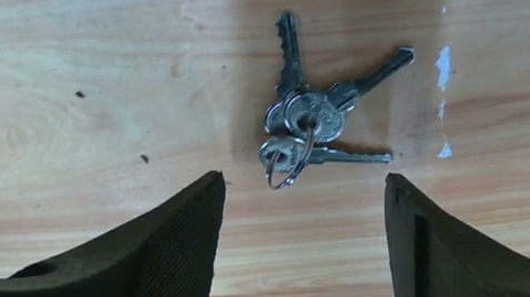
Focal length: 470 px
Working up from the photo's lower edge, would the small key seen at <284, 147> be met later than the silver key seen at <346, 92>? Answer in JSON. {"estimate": "no"}
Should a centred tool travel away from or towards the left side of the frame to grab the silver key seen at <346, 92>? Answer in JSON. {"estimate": "away from"}
